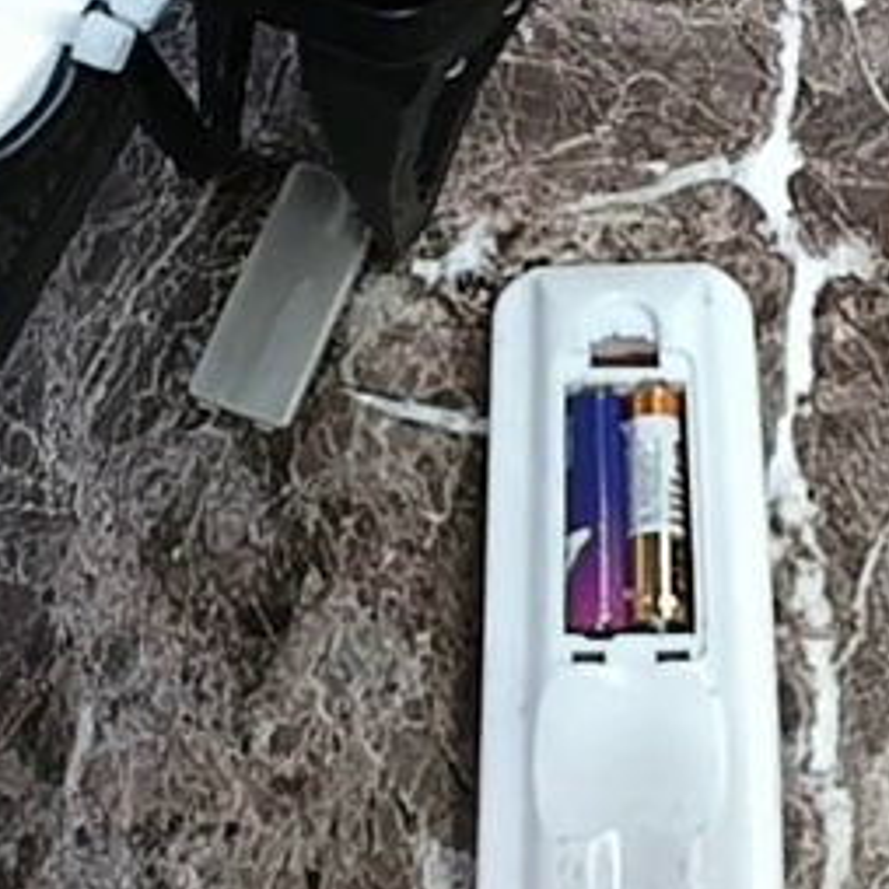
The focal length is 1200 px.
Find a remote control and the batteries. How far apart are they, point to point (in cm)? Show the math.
Remote control: pixel (631, 642), depth ≈ 18.7 cm
Batteries: pixel (624, 509), depth ≈ 20.0 cm
Difference in the image plane ≈ 2.0 cm
Depth difference = 20.0 − 18.7 = 1.3 cm
Distance = √(difference in the image plane² + depth difference²) = √(2.0² + 1.3²) = 2.4 cm
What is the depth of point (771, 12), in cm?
27.7
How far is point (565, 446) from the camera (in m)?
0.205
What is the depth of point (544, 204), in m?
0.255
